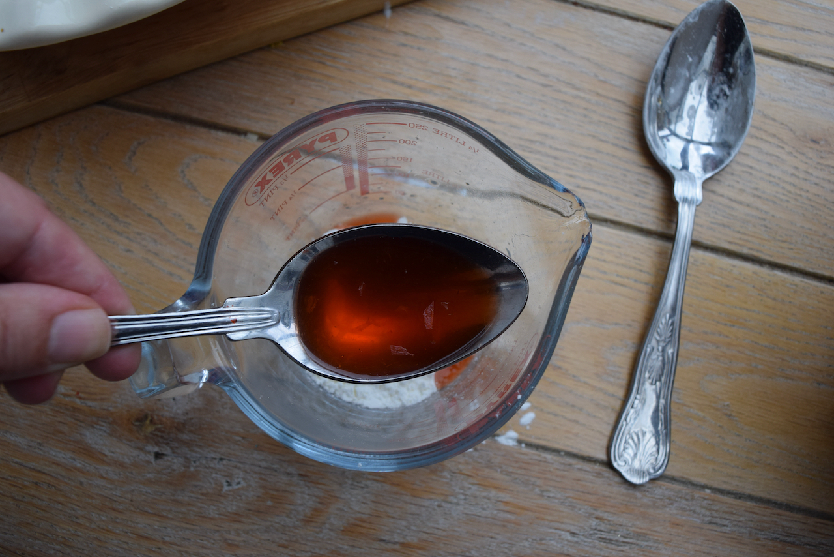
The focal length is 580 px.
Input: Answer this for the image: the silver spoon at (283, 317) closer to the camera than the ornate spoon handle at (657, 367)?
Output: Yes
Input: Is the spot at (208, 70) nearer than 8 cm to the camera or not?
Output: No
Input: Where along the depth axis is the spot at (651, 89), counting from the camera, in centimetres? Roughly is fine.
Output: Its depth is about 19 cm.
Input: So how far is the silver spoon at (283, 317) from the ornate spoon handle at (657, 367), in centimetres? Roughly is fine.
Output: Roughly 12 cm in a straight line.
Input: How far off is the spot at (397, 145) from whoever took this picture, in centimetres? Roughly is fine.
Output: That's 17 cm.
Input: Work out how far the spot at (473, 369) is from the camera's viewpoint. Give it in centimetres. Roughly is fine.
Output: Maybe 18 cm.
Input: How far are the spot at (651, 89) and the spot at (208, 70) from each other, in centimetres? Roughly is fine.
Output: roughly 15 cm
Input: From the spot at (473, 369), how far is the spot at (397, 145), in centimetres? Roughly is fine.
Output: roughly 7 cm
